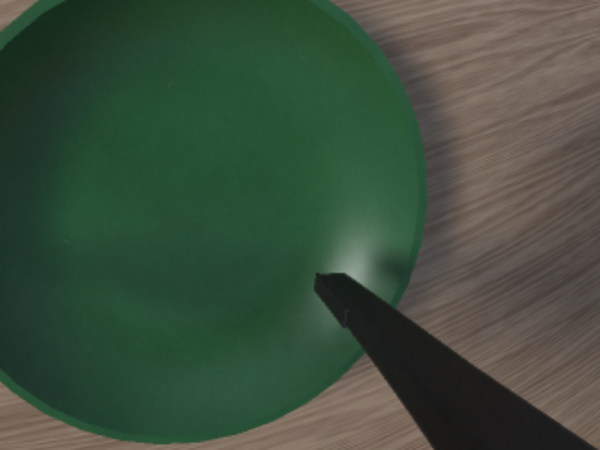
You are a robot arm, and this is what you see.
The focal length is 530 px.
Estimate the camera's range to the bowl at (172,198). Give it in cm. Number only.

13.9

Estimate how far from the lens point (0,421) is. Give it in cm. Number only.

14.6

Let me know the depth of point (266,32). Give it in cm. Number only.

12.6

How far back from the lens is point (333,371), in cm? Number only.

15.1

